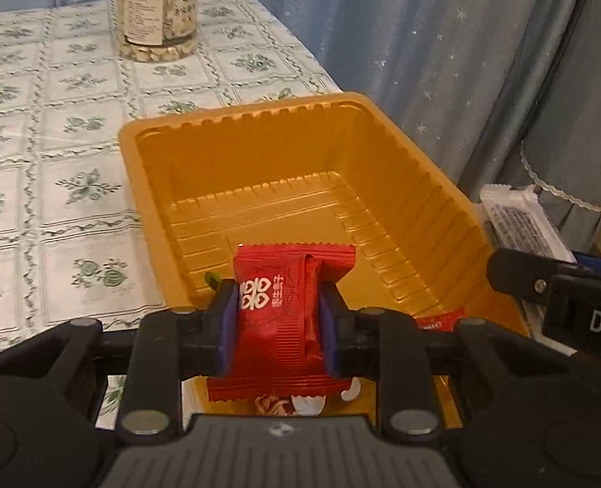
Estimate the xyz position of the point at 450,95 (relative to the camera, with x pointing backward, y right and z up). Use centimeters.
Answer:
(-120.6, 43.0, 40.9)

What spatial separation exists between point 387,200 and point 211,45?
323 mm

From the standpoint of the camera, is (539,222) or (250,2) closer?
(539,222)

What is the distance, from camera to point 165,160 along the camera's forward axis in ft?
1.068

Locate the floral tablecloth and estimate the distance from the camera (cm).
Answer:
(3,160), 33.9 cm

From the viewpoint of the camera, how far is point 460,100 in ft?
3.974

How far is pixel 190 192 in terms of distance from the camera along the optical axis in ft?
1.149

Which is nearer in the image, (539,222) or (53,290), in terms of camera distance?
(539,222)

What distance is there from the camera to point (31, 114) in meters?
0.386

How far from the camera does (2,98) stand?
39.5 cm

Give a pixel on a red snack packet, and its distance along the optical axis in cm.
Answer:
(286,319), 13.4 cm

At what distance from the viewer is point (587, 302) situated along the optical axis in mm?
114

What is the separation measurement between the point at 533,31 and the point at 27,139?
1.222m

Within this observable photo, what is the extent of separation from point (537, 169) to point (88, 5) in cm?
117.8

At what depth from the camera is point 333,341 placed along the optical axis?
0.348ft

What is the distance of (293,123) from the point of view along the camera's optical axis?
1.192 ft

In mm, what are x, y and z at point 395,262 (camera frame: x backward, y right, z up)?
(-349, 73, -15)

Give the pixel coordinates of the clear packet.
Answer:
(523, 221)

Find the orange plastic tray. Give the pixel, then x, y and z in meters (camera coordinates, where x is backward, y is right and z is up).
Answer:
(293,190), at (-0.382, -0.006, 0.044)

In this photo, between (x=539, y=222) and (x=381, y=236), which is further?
(x=381, y=236)

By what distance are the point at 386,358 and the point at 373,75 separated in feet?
3.097
